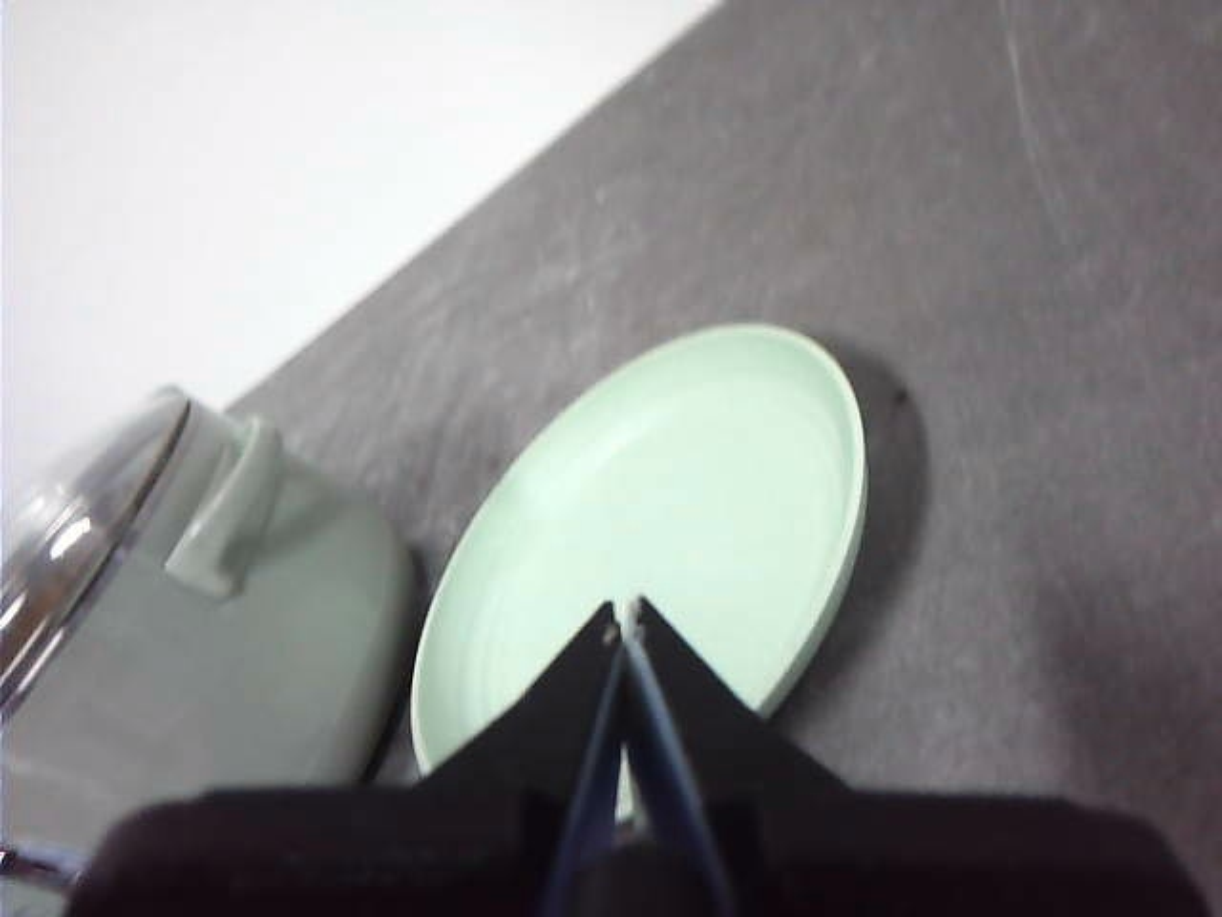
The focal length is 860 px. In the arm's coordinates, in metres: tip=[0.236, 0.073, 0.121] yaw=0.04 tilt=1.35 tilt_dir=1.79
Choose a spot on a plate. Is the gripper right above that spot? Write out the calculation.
Plate: pixel (745, 478)
Going straight down, the gripper lands at: (941, 898)
Gap right in the image ≈ -0.023 m
Gap up in the image ≈ 0.150 m
Image right, in the arm's axes = (cos(yaw), sin(yaw)) = (cos(0.04), sin(0.04)) = (0.999, 0.040)
Image up, in the arm's axes = (-sin(yaw), cos(yaw)) = (-0.040, 0.999)
Move = gap right × image right + gap up × image up = -0.023 × (0.999, 0.040) + 0.150 × (-0.040, 0.999) = (-0.029, 0.149) m
New position = tip + move = (0.236, 0.073) + (-0.029, 0.149) = (0.207, 0.222) m
Length of the move = √((-0.029)² + 0.149²) = 0.152 m
Lined up (within 0.02 m)? 0.152 ≥ 0.02, so no
